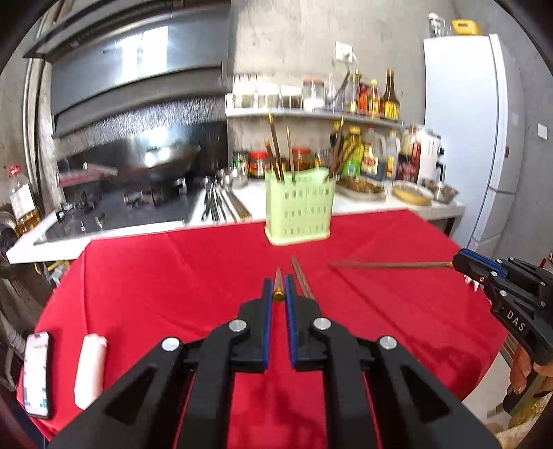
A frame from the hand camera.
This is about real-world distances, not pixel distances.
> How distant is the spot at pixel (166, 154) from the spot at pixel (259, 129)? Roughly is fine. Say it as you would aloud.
Sixteen inches.
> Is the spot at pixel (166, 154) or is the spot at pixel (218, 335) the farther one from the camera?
The spot at pixel (166, 154).
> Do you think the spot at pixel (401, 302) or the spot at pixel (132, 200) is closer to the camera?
The spot at pixel (401, 302).
